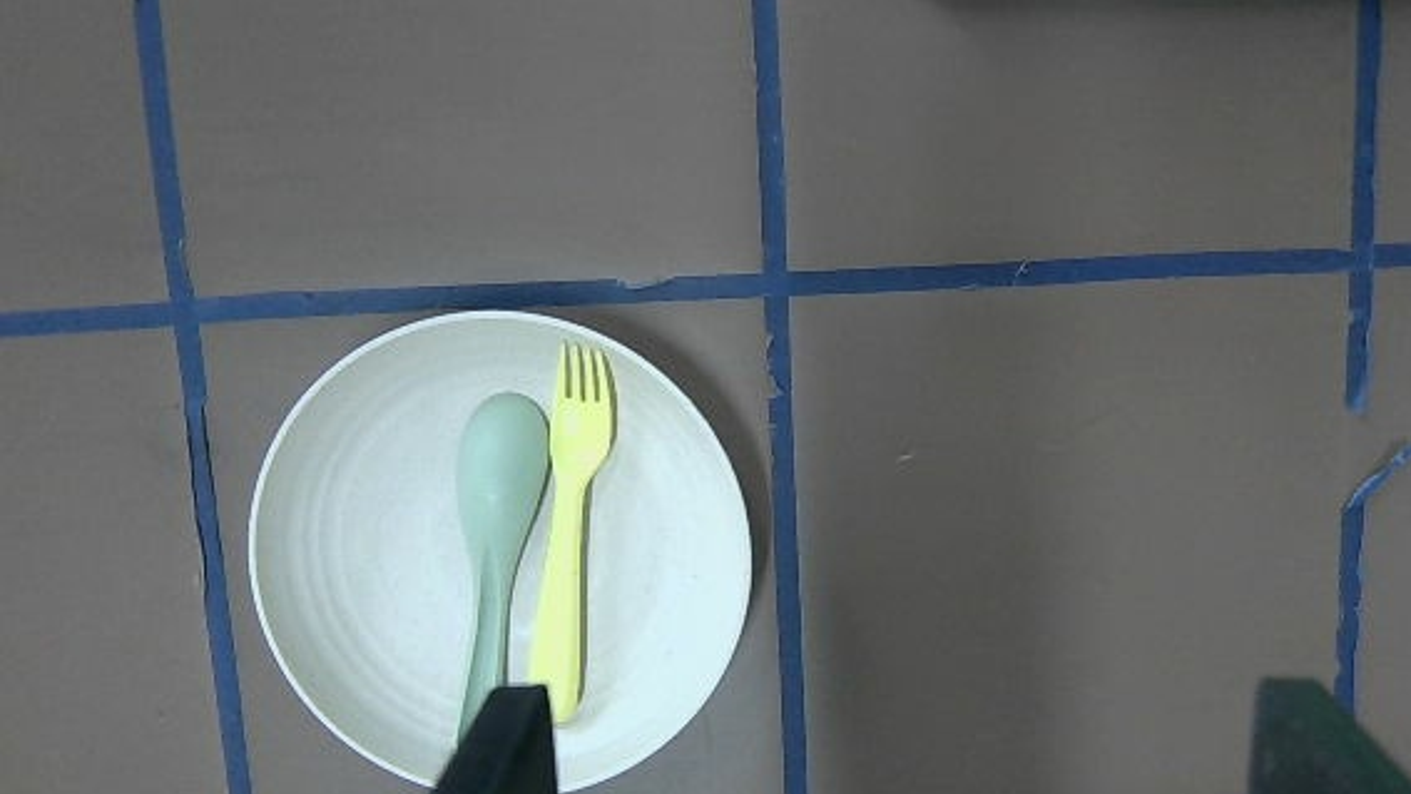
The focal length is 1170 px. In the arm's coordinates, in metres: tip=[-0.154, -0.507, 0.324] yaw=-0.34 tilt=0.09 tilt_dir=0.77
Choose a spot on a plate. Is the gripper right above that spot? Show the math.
Plate: at (349, 583)
Going straight down, the gripper lands at: (831, 428)
Offset right in the image ≈ -0.199 m
Offset up in the image ≈ -0.060 m
Image right, in the arm's axes = (cos(yaw), sin(yaw)) = (cos(-0.34), sin(-0.34)) = (0.943, -0.333)
Image up, in the arm's axes = (-sin(yaw), cos(yaw)) = (0.333, 0.943)
Move = offset right × image right + offset up × image up = -0.199 × (0.943, -0.333) + (-0.060) × (0.333, 0.943) = (-0.208, 0.010) m
Goal = tip + move = (-0.154, -0.507) + (-0.208, 0.010) = (-0.362, -0.497) m
Length of the move = √((-0.208)² + 0.010²) = 0.208 m
Lined up (within 0.02 m)? 0.208 ≥ 0.02, so no
